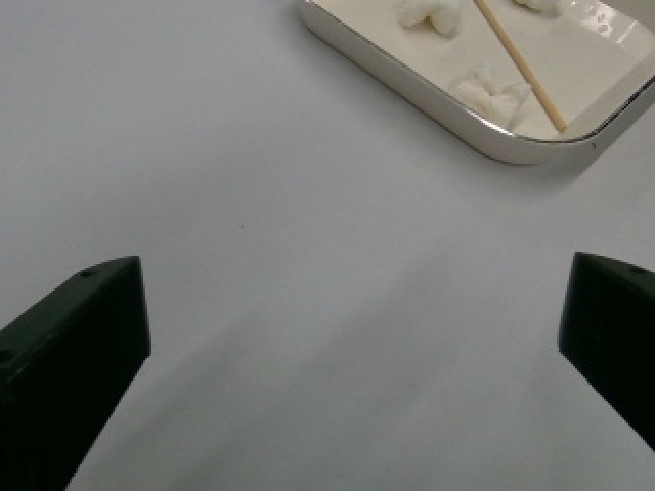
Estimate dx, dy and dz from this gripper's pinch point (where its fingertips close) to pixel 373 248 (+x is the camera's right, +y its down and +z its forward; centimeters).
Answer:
(1.0, -0.7, 3.2)

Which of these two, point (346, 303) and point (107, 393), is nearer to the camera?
point (107, 393)

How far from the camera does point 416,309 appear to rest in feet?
0.45

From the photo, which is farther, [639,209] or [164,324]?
[639,209]

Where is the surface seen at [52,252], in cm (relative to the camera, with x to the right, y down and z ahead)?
(-8.6, 0.2, 13.4)

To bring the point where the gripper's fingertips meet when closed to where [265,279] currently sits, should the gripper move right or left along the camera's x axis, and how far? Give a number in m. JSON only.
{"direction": "left", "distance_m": 0.024}

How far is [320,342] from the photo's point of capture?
0.13 meters

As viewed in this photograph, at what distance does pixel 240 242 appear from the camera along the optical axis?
142 mm

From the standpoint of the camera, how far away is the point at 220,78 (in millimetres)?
182

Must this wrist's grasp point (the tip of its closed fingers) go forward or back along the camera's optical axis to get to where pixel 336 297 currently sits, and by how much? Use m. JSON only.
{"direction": "forward", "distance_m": 0.022}

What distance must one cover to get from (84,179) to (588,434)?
17.3cm

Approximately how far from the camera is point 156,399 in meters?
0.12

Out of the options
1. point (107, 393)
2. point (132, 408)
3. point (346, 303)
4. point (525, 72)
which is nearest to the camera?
point (107, 393)

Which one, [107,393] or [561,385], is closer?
[107,393]

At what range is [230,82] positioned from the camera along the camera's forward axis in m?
0.18

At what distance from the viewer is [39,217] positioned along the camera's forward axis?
14.0 centimetres

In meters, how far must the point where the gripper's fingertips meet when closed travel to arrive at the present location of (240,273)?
0.04

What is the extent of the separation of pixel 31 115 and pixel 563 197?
7.92 inches

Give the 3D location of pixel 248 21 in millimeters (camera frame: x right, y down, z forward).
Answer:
(-37, -104, 204)

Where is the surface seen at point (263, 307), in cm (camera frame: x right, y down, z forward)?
(-1.9, 1.9, 13.1)

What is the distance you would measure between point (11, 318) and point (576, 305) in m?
0.14

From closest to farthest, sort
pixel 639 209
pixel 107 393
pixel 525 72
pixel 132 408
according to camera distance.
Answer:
pixel 107 393 < pixel 132 408 < pixel 639 209 < pixel 525 72

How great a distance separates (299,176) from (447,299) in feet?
0.21

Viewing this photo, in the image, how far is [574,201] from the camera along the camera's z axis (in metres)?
0.17

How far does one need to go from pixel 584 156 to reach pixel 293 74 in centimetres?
12.1

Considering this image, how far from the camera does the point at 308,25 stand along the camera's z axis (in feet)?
0.65
